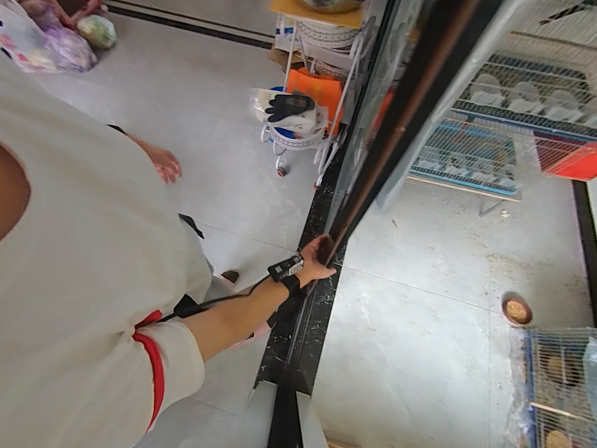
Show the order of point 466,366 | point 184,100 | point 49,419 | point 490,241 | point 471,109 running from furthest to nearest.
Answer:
point 184,100, point 490,241, point 466,366, point 471,109, point 49,419

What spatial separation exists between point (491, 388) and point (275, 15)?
2973mm

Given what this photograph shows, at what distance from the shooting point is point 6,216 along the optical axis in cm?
15.9

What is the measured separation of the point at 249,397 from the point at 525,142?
159.8cm

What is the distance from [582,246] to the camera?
62.62 inches

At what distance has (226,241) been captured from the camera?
139.6 centimetres

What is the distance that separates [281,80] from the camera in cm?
212.6

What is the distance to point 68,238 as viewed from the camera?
7.90 inches

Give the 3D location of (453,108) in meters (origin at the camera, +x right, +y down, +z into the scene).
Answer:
(0.601, -0.449, 0.983)

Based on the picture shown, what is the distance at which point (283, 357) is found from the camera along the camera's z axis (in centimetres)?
122.2

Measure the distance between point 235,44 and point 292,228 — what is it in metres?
1.774

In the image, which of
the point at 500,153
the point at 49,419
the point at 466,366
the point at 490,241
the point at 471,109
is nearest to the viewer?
the point at 49,419

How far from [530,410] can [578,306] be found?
67.1cm

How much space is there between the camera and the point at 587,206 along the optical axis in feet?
5.085

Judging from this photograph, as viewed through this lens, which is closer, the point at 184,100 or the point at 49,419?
the point at 49,419

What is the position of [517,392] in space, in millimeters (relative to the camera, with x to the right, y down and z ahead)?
(1046, 802, 1210)

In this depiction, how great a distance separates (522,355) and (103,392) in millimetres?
1757

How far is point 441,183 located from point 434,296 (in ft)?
2.007

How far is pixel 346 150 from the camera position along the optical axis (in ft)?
5.336

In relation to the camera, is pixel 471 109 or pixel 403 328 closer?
pixel 471 109

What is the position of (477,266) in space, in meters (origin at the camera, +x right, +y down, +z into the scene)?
(1.023, 0.241, 1.451)

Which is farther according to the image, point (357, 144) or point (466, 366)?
point (357, 144)

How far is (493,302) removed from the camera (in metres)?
1.373
